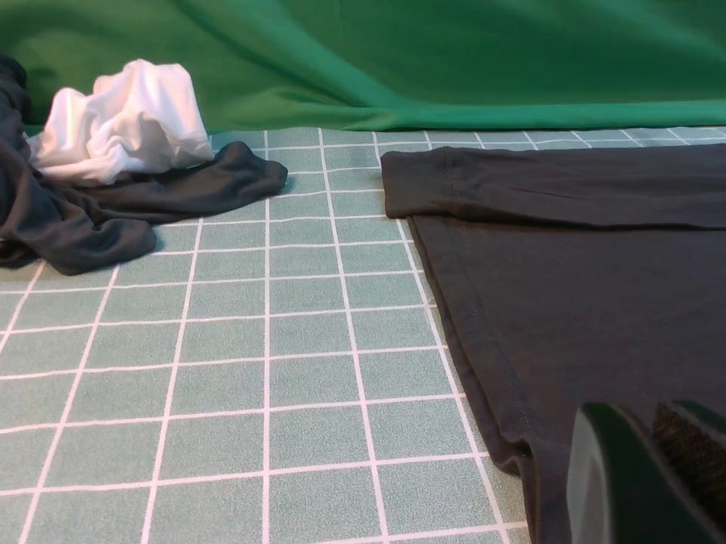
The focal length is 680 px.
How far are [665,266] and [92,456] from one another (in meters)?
0.359

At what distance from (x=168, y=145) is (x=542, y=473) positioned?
342mm

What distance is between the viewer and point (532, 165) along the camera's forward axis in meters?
0.574

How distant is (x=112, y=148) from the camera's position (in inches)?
18.66

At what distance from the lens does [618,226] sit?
1.606ft

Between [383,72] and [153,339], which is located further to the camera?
[383,72]

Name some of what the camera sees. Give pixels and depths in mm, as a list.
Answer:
- hem [487, 392]: 342 mm

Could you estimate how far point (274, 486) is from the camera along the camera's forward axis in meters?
0.294

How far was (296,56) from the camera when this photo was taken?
60.1 cm

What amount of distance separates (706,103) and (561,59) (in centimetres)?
15.6

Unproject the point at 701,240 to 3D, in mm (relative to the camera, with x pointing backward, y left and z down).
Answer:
(-473, -236, -22)

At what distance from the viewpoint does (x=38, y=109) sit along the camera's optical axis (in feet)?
2.024

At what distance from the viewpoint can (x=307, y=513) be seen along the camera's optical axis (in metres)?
0.282

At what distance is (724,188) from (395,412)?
1.180 feet

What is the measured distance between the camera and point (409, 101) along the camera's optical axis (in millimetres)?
634

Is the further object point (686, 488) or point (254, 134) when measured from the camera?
point (254, 134)

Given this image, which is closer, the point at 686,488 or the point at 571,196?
the point at 686,488

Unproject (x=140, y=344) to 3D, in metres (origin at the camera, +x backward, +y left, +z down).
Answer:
(-0.376, 0.121, 0.039)
